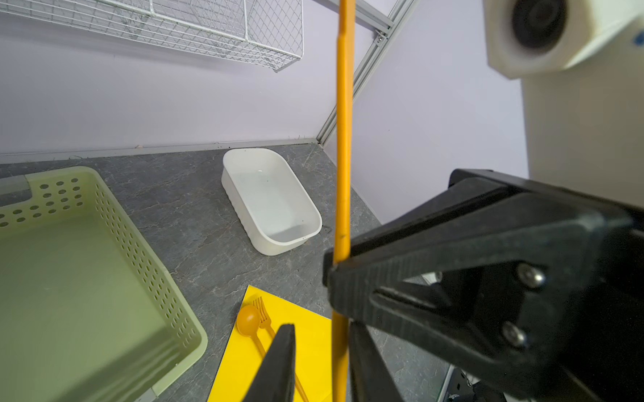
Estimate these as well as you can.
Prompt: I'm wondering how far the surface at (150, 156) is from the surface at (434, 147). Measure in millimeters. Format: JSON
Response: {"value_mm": 720}

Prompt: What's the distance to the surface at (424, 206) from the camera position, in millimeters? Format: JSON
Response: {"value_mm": 102}

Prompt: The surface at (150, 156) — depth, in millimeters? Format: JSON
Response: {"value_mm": 499}

